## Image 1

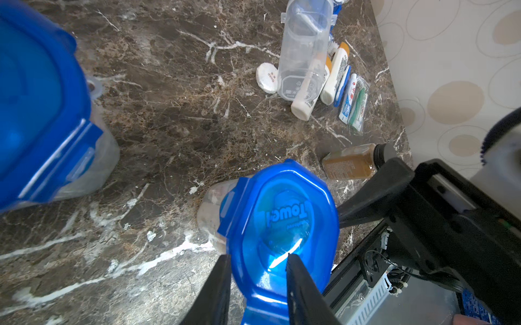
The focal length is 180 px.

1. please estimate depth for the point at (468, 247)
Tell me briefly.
I'd estimate 0.119 m.
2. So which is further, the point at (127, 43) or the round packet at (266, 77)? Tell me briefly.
The round packet at (266, 77), it's more distant.
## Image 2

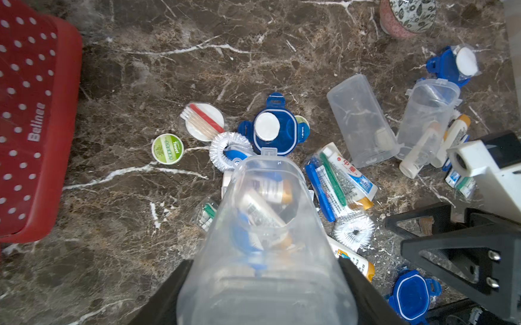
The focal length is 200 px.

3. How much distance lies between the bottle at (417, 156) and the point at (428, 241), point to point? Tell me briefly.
~0.270 m
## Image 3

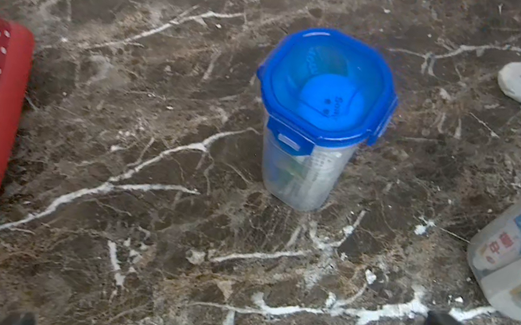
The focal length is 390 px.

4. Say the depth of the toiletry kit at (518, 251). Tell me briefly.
It's roughly 0.295 m from the lens.
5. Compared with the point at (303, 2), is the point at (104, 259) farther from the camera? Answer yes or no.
no
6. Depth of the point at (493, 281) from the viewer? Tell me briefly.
0.330 m, roughly.
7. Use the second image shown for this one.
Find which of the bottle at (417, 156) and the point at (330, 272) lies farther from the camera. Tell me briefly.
The bottle at (417, 156), it's more distant.
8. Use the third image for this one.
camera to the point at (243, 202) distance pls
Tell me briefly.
I'd estimate 0.372 m.
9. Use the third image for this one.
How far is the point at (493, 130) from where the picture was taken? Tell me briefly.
0.414 m or so.
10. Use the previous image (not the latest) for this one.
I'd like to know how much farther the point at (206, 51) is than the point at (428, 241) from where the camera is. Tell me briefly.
Estimated 0.156 m.
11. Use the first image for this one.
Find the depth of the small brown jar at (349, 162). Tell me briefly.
The camera is 0.298 m from the small brown jar at (349, 162).
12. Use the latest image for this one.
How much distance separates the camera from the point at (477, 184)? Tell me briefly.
I'd estimate 0.391 m.
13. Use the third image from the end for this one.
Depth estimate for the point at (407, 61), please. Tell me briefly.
That's 0.534 m.
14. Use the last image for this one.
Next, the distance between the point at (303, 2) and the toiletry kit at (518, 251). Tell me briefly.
approx 0.331 m
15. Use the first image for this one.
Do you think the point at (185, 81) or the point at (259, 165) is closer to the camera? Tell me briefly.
It's the point at (185, 81).
